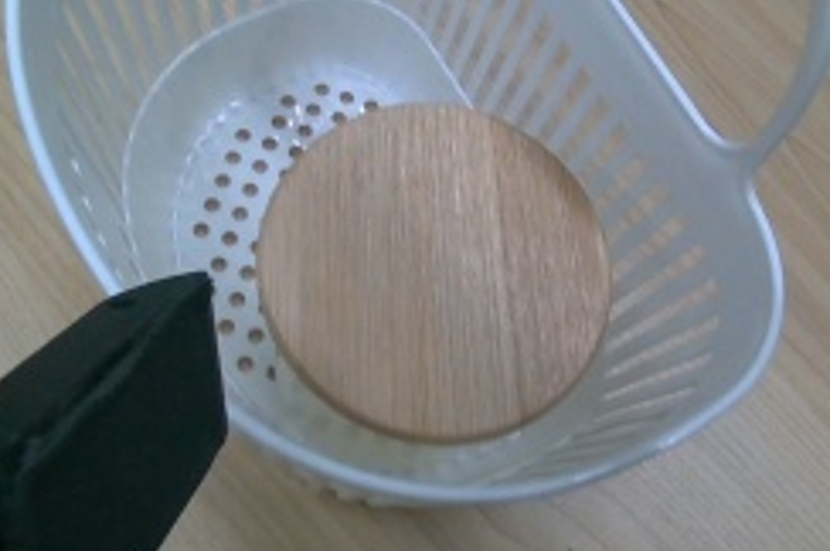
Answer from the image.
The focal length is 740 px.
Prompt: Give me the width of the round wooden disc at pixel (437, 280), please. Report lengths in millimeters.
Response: about 65 mm

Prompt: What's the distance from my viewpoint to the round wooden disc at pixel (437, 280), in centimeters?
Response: about 13.7 cm

